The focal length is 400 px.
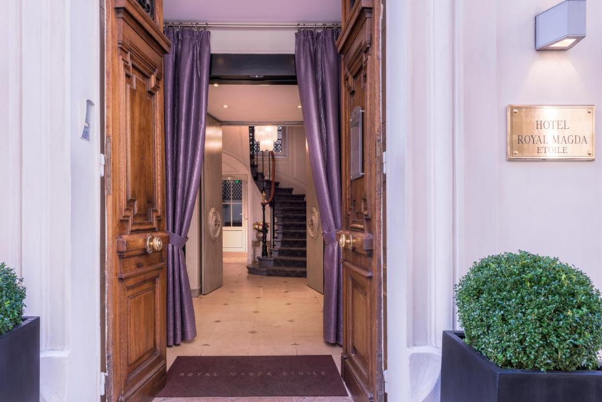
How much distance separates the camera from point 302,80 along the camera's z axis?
12.7ft

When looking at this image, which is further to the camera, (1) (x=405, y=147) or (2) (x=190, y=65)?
(2) (x=190, y=65)

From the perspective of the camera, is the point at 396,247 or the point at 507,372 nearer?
the point at 507,372

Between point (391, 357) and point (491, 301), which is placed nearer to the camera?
point (491, 301)

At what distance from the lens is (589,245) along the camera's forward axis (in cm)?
189

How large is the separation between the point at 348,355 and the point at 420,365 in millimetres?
1180

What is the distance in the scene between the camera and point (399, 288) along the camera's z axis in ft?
5.95

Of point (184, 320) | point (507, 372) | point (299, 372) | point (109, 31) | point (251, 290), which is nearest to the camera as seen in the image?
point (507, 372)

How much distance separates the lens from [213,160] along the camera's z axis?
629 cm

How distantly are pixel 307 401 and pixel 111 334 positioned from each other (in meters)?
1.34

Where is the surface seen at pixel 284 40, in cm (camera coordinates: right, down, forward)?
(-17, -168, 416)

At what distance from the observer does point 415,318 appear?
1.79m

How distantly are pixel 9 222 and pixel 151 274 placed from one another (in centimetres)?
96

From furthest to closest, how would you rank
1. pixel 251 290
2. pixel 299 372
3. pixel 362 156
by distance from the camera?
pixel 251 290 → pixel 299 372 → pixel 362 156

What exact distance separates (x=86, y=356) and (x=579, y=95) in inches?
104

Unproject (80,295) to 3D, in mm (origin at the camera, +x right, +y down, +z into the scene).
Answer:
(-1025, 439, 1846)

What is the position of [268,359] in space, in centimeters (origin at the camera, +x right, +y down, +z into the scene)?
(-28, 135, 338)

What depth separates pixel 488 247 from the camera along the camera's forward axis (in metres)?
1.84

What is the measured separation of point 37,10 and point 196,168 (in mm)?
2117

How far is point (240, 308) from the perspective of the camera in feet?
17.0

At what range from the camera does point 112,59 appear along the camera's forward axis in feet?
6.91

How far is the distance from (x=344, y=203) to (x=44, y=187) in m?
1.88

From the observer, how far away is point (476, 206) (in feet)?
5.98
